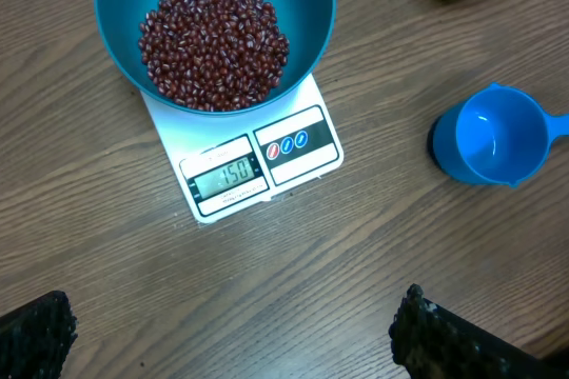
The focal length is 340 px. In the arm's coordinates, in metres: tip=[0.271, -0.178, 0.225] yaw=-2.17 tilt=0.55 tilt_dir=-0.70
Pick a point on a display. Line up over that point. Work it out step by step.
Display: at (223, 178)
Spot straight below the gripper: (222, 247)
Error right in the image ≈ 0.000 m
Error up in the image ≈ 0.064 m
Image right, in the arm's axes = (cos(yaw), sin(yaw)) = (cos(-2.17), sin(-2.17)) = (-0.564, -0.826)
Image up, in the arm's axes = (-sin(yaw), cos(yaw)) = (0.826, -0.564)
Move = error right · image right + error up · image up = 0.000 · (-0.564, -0.826) + 0.064 · (0.826, -0.564) = (0.053, -0.036) m
New position = tip + move = (0.271, -0.178) + (0.053, -0.036) = (0.324, -0.214) m
Distance to move = √(0.053² + (-0.036)²) = 0.064 m
Lined up to begin with (within 0.02 m)? 0.064 ≥ 0.02, so no
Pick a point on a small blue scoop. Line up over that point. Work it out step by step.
Small blue scoop: at (495, 133)
Spot straight below the gripper: (222, 247)
Error right in the image ≈ 0.279 m
Error up in the image ≈ 0.119 m
Image right, in the arm's axes = (cos(yaw), sin(yaw)) = (cos(-2.17), sin(-2.17)) = (-0.564, -0.826)
Image up, in the arm's axes = (-sin(yaw), cos(yaw)) = (0.826, -0.564)
Move = error right · image right + error up · image up = 0.279 · (-0.564, -0.826) + 0.119 · (0.826, -0.564) = (-0.059, -0.298) m
New position = tip + move = (0.271, -0.178) + (-0.059, -0.298) = (0.212, -0.476) m
Distance to move = √((-0.059)² + (-0.298)²) = 0.304 m
Lined up to begin with (within 0.02 m)? 0.304 ≥ 0.02, so no
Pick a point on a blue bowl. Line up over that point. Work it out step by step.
Blue bowl: at (306, 16)
Spot straight below the gripper: (222, 247)
Error right in the image ≈ 0.064 m
Error up in the image ≈ 0.194 m
Image right, in the arm's axes = (cos(yaw), sin(yaw)) = (cos(-2.17), sin(-2.17)) = (-0.564, -0.826)
Image up, in the arm's axes = (-sin(yaw), cos(yaw)) = (0.826, -0.564)
Move = error right · image right + error up · image up = 0.064 · (-0.564, -0.826) + 0.194 · (0.826, -0.564) = (0.124, -0.162) m
New position = tip + move = (0.271, -0.178) + (0.124, -0.162) = (0.395, -0.340) m
Distance to move = √(0.124² + (-0.162)²) = 0.204 m
Lined up to begin with (within 0.02 m)? 0.204 ≥ 0.02, so no
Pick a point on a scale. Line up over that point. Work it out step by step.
Scale: at (244, 156)
Spot straight below the gripper: (222, 247)
Error right in the image ≈ 0.019 m
Error up in the image ≈ 0.084 m
Image right, in the arm's axes = (cos(yaw), sin(yaw)) = (cos(-2.17), sin(-2.17)) = (-0.564, -0.826)
Image up, in the arm's axes = (-sin(yaw), cos(yaw)) = (0.826, -0.564)
Move = error right · image right + error up · image up = 0.019 · (-0.564, -0.826) + 0.084 · (0.826, -0.564) = (0.059, -0.063) m
New position = tip + move = (0.271, -0.178) + (0.059, -0.063) = (0.330, -0.241) m
Distance to move = √(0.059² + (-0.063)²) = 0.086 m
Lined up to begin with (within 0.02 m)? 0.086 ≥ 0.02, so no
